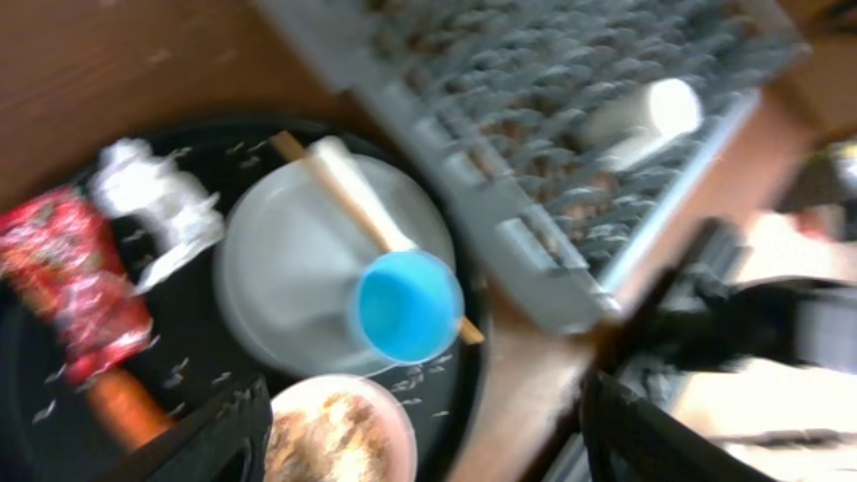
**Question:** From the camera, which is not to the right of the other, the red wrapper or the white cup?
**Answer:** The red wrapper

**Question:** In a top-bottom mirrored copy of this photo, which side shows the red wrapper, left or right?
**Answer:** Left

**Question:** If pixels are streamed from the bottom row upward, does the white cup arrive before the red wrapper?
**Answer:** No

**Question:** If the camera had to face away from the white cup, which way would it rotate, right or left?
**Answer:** Left

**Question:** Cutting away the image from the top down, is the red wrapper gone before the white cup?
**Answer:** No

